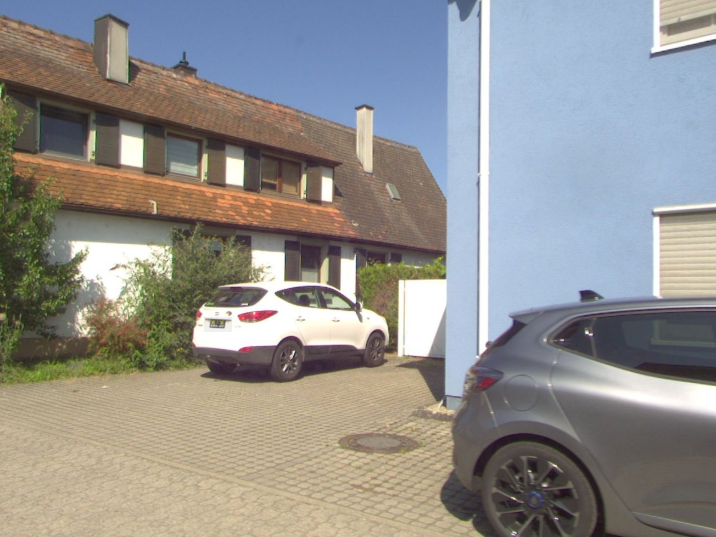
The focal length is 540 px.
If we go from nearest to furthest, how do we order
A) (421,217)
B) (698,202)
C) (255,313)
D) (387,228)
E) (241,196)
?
(698,202), (255,313), (241,196), (387,228), (421,217)

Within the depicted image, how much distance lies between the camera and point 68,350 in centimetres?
1063

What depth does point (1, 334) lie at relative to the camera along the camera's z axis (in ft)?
30.5

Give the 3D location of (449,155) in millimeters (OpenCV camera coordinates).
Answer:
(1124, -1336, 6675)

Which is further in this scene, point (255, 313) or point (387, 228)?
point (387, 228)

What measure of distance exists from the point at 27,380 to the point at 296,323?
4.47m

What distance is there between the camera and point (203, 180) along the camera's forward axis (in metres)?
13.8

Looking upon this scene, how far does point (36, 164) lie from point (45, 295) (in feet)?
7.34

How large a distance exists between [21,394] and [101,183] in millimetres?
5412

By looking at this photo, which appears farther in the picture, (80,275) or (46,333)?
(80,275)

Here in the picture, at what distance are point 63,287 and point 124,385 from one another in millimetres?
2618

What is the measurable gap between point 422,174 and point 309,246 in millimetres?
8833

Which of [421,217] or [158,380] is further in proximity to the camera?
[421,217]

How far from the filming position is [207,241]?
10704 millimetres

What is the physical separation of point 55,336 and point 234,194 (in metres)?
5.71

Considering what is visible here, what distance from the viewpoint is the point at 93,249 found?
11.2 m

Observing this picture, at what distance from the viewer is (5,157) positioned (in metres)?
9.07

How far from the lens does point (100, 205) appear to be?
11.0m

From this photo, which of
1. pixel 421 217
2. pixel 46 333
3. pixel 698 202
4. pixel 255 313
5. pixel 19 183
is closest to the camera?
pixel 698 202

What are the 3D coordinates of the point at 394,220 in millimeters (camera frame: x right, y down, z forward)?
(1244, -1603, 18798)

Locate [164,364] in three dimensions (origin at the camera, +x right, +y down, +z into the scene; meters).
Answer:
(-3.77, 1.80, 10.34)

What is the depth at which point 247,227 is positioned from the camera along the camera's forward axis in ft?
44.3

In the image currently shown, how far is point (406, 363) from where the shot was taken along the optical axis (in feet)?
38.8
